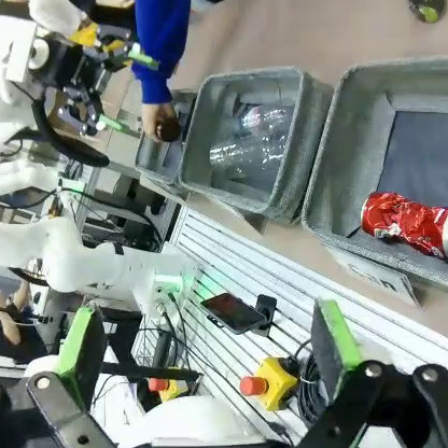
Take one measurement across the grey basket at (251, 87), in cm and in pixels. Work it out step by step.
Physical size: about 22.5 cm
Opposite edges: (234, 205), (272, 68)
Size in the image = sqrt((272 - 234)^2 + (205 - 68)^2) = 142 px
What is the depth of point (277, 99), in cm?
66.0
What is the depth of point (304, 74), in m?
0.512
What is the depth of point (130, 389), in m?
0.957
